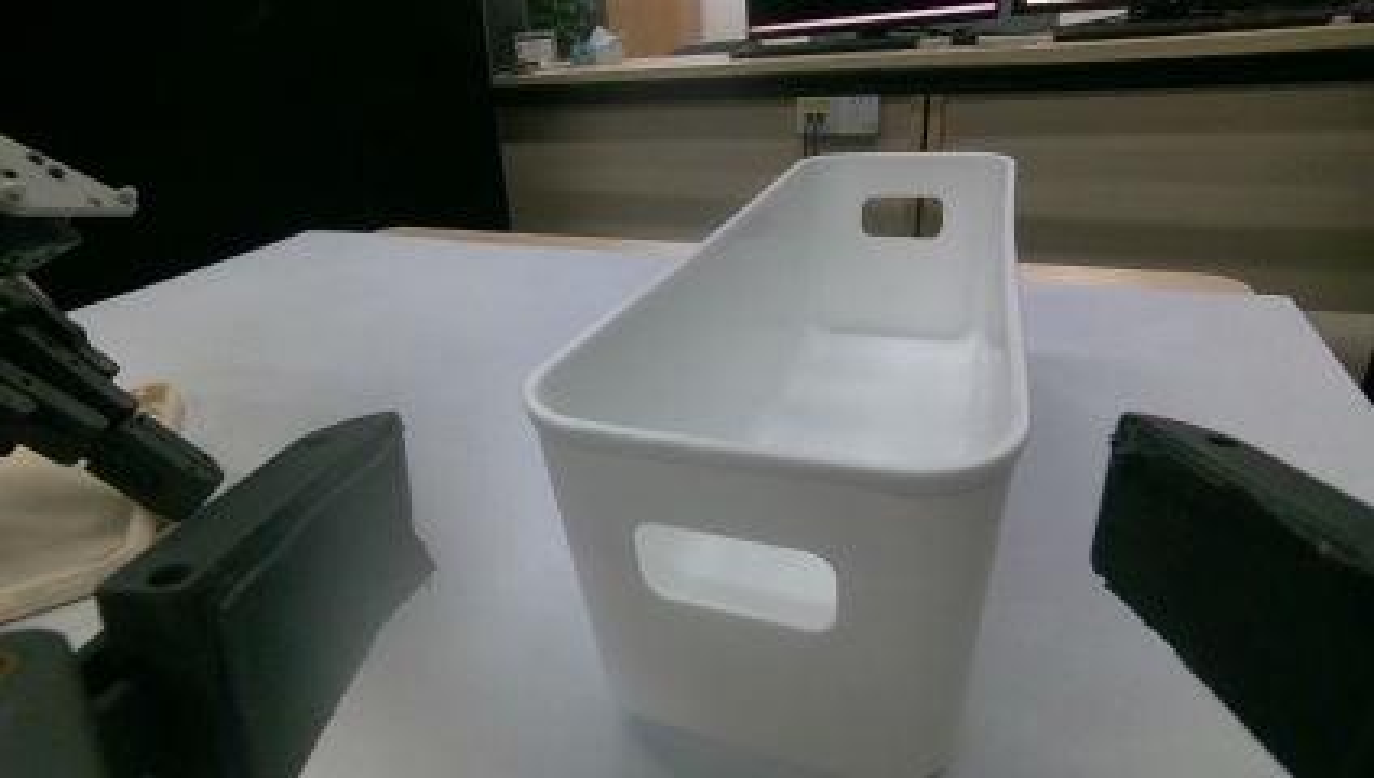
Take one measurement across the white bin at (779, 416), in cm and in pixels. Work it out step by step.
Physical span ≈ 8.7 cm
Edges: (553, 482), (1012, 457)
Span in the image = sqrt((1012 - 553)^2 + (482 - 457)^2) = 460 px
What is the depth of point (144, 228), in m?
1.326
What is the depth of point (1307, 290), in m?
1.319
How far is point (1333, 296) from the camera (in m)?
1.310
